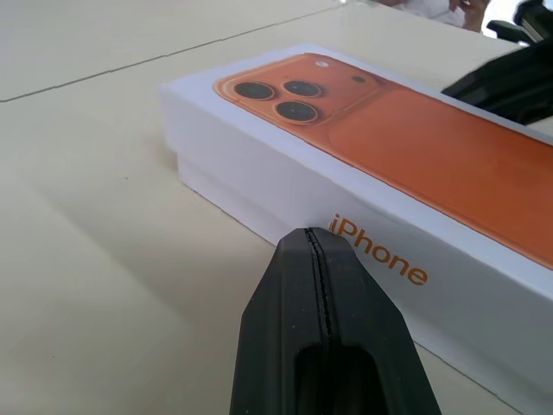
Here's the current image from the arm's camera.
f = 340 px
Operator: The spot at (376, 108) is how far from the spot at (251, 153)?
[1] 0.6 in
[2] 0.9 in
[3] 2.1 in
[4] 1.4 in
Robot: 3
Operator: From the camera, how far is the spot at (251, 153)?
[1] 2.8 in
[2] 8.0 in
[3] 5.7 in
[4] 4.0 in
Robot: 4
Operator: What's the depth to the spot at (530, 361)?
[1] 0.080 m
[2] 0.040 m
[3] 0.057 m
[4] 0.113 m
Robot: 1
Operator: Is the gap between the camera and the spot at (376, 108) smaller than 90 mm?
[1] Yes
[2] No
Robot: 2
